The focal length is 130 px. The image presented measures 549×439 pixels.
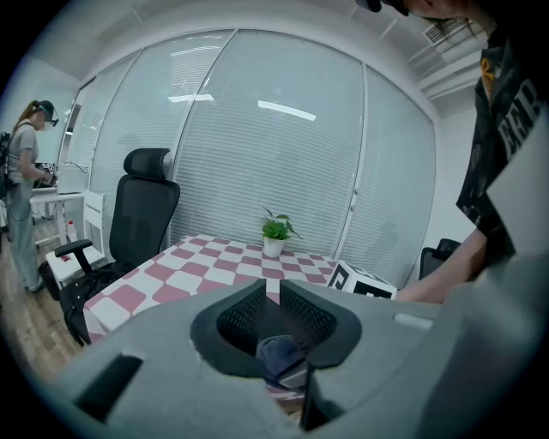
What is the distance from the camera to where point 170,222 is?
0.688 m

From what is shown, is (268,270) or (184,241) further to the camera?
(184,241)

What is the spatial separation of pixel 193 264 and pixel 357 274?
470 mm

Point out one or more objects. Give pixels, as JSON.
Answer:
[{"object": "person", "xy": [22, 189]}, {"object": "black office chair", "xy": [141, 214]}]

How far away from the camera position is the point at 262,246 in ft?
2.348

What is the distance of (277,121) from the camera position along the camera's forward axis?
63.8cm

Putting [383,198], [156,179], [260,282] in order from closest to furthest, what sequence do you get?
[260,282]
[156,179]
[383,198]

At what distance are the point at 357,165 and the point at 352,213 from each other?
1.034ft

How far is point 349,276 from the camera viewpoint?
0.124 metres

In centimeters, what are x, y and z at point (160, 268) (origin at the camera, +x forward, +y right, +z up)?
(30.9, -35.1, -15.7)

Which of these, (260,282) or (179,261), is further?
(179,261)

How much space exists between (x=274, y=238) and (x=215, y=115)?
30.86 inches

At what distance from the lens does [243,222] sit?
71.7cm

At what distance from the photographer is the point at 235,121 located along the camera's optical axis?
0.622 metres

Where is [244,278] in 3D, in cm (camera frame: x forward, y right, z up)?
(40.2, -10.1, -20.0)

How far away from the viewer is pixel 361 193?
0.733 meters

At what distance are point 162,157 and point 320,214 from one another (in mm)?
905

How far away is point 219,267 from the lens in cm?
42.0
